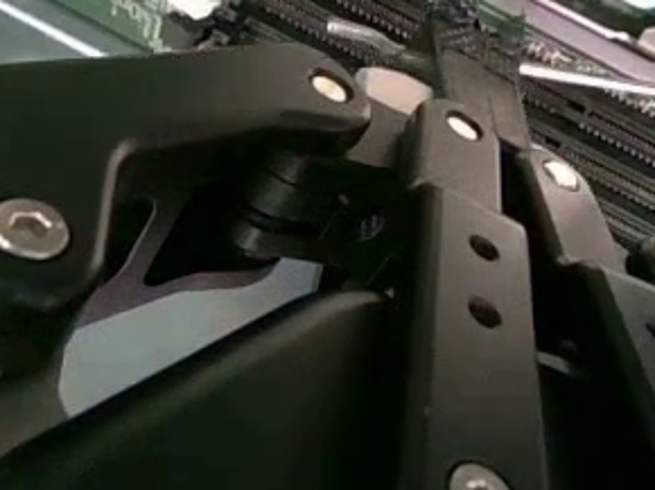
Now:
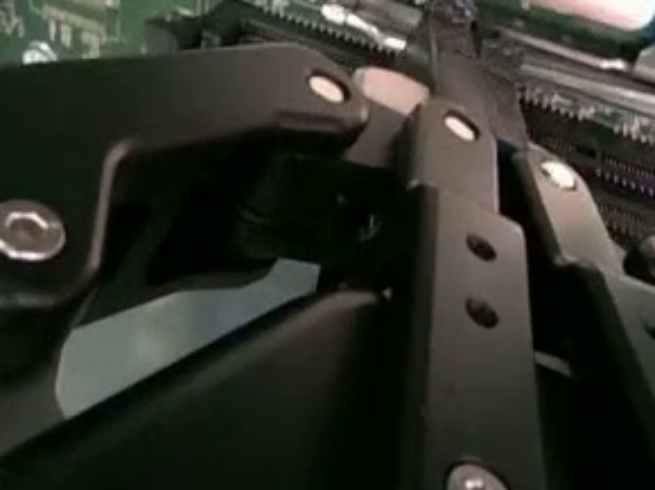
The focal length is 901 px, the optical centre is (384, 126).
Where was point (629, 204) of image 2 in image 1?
[606, 159]
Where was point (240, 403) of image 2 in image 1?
on the gripper
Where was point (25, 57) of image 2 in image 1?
out of view
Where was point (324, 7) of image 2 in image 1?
out of view
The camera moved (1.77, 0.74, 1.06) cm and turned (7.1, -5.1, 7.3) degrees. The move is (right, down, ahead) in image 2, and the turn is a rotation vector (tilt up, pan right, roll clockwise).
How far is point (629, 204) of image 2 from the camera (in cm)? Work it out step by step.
In image 1: (606, 159)
Lens distortion: small
Corrected for the turn = (606, 159) rotated by (-7.1, 5.1, -7.3) degrees = (706, 239)
Disparity in x = 706 − 629 = 77 px
Pixels from centre = 706 − 384 = 322 px
Depth = (focal length × move right − pixels from centre × move ahead) / disparity = (901 × 1.77 − 322 × 1.06) / 77 = (1594.77 − 341.32) / 77 = 1253.45 / 77 = 16.3 cm
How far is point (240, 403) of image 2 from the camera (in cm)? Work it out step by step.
In image 1: it moves with the camera, so can't triangulate
Estimated depth ≈ 7.1 cm
